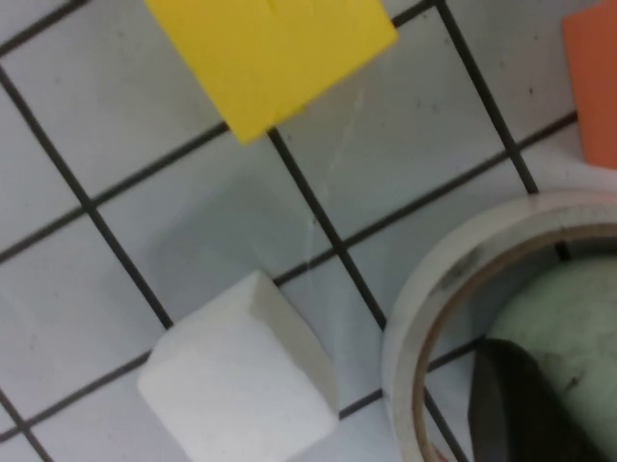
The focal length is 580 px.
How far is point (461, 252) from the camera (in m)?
0.142
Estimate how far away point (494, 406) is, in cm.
9.5
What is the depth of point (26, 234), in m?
0.157
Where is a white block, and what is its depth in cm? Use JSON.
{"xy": [238, 380], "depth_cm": 13.6}
